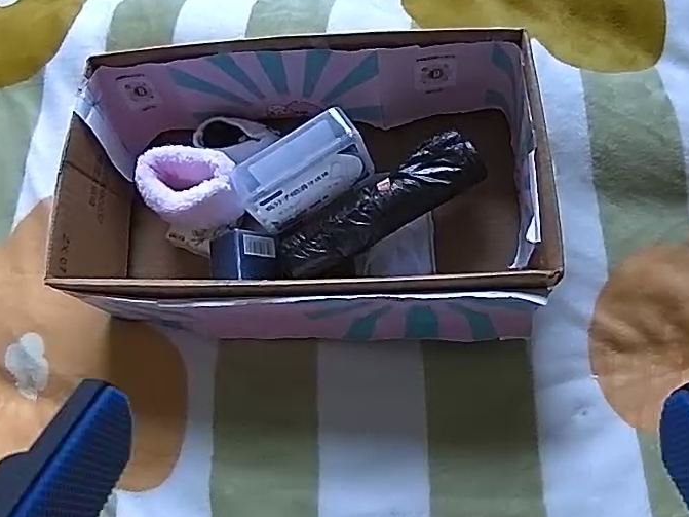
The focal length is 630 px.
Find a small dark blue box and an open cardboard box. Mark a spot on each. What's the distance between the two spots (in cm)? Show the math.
Small dark blue box: at (242, 253), depth ≈ 40.6 cm
Open cardboard box: at (88, 217), depth ≈ 40.8 cm
Gap across the image ≈ 11.8 cm
Depth gap = 40.8 - 40.6 = 0.2 cm
Total distance = √(gap across the image² + depth gap²) = √(11.8² + 0.2²) = 11.8 cm
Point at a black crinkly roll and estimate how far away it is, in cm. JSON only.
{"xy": [391, 201], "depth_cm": 41.2}
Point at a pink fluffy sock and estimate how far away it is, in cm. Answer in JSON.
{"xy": [186, 181], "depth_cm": 41.6}
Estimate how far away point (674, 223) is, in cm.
44.1
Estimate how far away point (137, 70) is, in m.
0.427
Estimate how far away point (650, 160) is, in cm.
44.5
